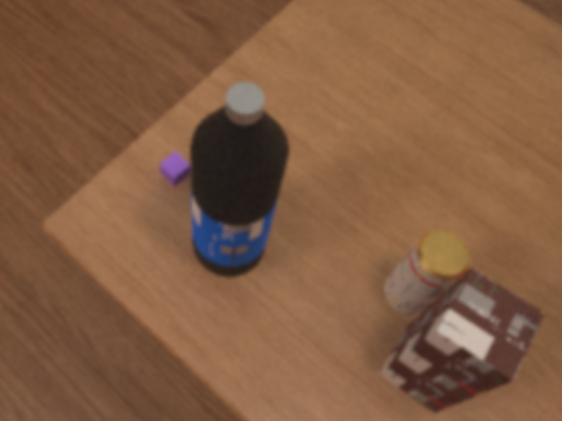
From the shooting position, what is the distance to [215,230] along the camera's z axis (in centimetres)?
64.4

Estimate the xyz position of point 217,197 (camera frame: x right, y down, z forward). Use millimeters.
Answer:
(-58, -12, 574)

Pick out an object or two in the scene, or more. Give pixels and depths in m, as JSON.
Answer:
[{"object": "box", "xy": [463, 343], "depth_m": 0.565}, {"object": "can", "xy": [426, 271], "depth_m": 0.659}, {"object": "bottle", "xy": [236, 182], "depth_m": 0.550}]

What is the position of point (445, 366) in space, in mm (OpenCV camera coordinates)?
(143, 137, 616)

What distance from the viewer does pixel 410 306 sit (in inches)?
29.31

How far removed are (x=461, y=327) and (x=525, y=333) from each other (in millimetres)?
52

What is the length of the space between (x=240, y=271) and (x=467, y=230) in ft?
0.939

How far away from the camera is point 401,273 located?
2.340 feet

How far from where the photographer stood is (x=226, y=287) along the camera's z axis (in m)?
0.762

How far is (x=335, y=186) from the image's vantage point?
2.730 feet

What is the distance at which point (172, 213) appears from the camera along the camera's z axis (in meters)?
0.791

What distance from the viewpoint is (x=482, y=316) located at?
577 mm

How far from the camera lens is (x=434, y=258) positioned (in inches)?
26.01
